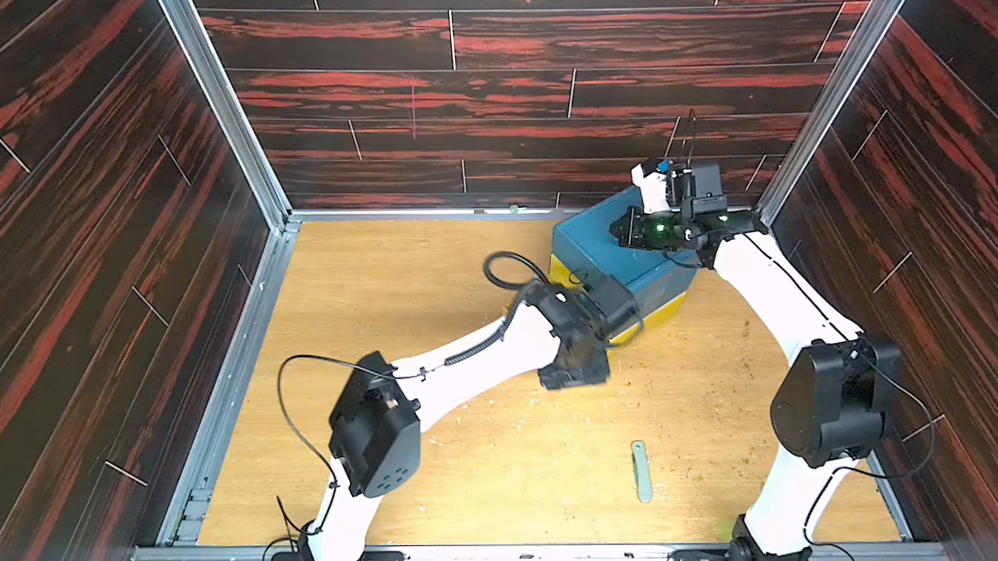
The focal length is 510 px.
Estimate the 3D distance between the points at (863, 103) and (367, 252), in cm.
103.9
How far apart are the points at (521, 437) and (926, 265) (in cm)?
70.3
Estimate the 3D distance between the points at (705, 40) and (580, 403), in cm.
69.7
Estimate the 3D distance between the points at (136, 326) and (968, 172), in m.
1.247
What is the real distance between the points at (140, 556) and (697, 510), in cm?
87.5
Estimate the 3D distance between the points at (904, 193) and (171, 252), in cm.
122.8
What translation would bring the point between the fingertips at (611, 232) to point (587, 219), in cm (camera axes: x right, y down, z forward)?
-4.1, -2.5, 1.5
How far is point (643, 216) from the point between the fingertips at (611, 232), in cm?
10.6
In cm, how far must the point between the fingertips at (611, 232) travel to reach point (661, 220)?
13.8
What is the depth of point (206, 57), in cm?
92.3
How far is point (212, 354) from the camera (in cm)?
98.9
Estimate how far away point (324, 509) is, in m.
0.596
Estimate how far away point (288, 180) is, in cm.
119.6
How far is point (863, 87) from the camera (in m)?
0.939
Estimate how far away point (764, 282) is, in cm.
57.2
